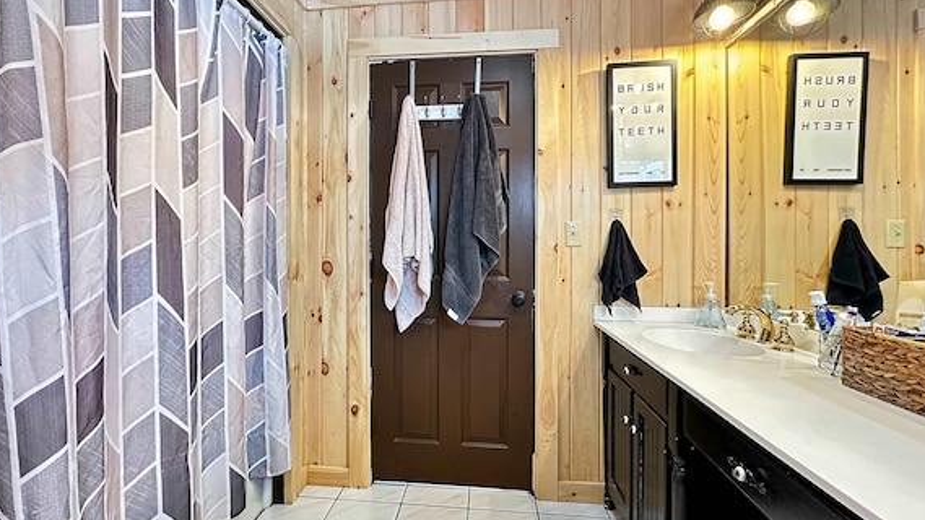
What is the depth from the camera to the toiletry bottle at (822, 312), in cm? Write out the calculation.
Edge pixels: (817, 290), (828, 333)
True span across the view: about 13.3 cm
Apparent span = sqrt((828 - 817)^2 + (333 - 290)^2) = 44 px
Focal length: about 490 px
Depth = focal length * true span / apparent span = 490 * 13.3 / 44 = 148.1 cm
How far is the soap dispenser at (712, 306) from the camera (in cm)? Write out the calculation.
Edge pixels: (710, 281), (710, 328)
True span across the view: about 19.9 cm
Apparent span = 328 - 281 = 47 px
Depth = focal length * true span / apparent span = 490 * 19.9 / 47 = 207.5 cm
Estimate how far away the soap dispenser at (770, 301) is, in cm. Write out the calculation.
Edge pixels: (770, 282), (771, 320)
True span across the view: about 14.4 cm
Apparent span = sqrt((771 - 770)^2 + (320 - 282)^2) = 38 px
Depth = focal length * true span / apparent span = 490 * 14.4 / 38 = 185.7 cm
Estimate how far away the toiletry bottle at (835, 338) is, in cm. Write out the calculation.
Edge pixels: (853, 308), (829, 373)
True span across the view: about 19.6 cm
Apparent span = sqrt((853 - 829)^2 + (373 - 308)^2) = 69 px
Depth = focal length * true span / apparent span = 490 * 19.6 / 69 = 139.2 cm
